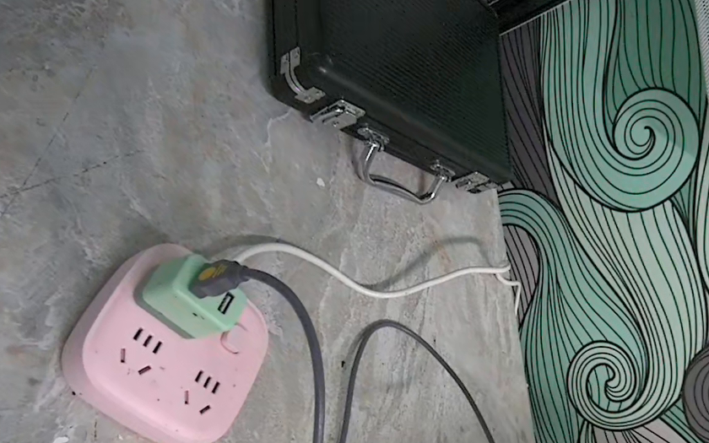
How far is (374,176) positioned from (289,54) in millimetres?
132

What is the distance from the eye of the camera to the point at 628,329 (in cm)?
67.2

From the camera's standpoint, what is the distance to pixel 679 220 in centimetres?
64.3

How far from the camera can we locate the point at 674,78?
663mm

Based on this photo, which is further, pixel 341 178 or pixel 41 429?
pixel 341 178

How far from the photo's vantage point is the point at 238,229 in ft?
1.481

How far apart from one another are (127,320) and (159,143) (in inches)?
5.05

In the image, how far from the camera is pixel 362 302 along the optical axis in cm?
52.0

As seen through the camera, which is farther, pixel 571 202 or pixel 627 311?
pixel 571 202

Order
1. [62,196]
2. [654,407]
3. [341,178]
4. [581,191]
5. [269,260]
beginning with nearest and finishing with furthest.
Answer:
[62,196] → [269,260] → [341,178] → [654,407] → [581,191]

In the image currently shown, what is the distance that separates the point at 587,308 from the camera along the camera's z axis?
2.333 feet

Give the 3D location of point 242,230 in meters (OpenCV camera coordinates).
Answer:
(-0.078, 0.010, 0.454)

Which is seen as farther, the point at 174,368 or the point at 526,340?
the point at 526,340

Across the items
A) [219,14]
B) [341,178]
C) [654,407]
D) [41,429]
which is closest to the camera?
[41,429]

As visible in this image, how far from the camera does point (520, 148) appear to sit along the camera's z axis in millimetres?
803

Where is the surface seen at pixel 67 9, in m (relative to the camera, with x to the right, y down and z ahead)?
(-0.166, -0.115, 0.412)

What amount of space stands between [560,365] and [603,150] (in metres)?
0.278

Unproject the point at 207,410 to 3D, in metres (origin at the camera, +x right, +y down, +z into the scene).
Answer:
(-0.087, 0.110, 0.361)

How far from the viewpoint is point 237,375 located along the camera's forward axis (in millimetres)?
382

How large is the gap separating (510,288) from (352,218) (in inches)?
11.02

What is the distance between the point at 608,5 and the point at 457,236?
0.360m

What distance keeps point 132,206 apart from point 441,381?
1.056ft

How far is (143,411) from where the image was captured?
0.340m
